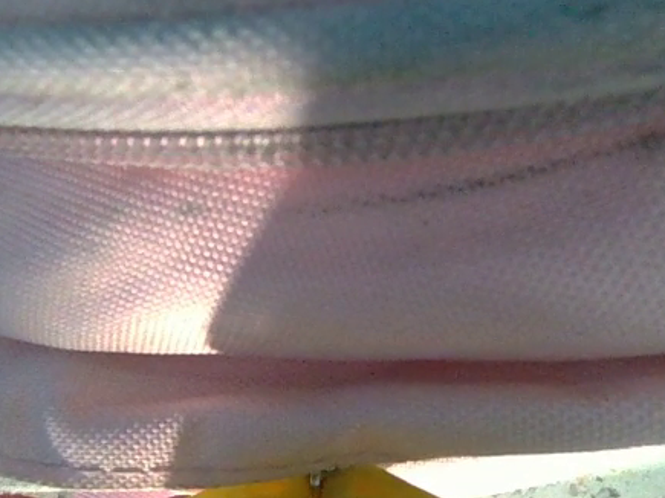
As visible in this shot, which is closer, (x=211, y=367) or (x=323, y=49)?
(x=323, y=49)

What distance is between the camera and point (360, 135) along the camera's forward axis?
0.073 metres

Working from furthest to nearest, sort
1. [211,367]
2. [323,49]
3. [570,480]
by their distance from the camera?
[570,480]
[211,367]
[323,49]

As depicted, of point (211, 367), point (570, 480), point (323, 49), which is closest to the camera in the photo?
point (323, 49)

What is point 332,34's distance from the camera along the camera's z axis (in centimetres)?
6.9

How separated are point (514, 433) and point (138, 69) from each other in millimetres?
71

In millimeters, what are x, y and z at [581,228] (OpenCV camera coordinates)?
(32, -3, 78)

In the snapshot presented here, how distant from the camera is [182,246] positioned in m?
0.080

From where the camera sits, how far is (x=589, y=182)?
0.078m

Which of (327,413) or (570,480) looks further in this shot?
(570,480)

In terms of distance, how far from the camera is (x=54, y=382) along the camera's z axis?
89 millimetres

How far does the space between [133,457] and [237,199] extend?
41 mm

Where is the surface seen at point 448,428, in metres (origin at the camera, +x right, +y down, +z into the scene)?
(0.017, 0.026, 0.086)

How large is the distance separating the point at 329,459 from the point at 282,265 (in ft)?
0.098

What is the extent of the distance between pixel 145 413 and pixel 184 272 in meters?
0.023

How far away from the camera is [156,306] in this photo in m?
0.083

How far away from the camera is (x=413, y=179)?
77mm

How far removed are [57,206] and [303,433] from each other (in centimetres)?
4.7

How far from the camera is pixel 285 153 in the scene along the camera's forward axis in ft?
0.243

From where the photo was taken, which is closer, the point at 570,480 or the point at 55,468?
the point at 55,468

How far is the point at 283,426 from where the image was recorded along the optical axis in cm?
8.5

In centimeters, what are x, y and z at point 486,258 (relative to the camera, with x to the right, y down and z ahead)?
(2.0, 0.1, 7.9)
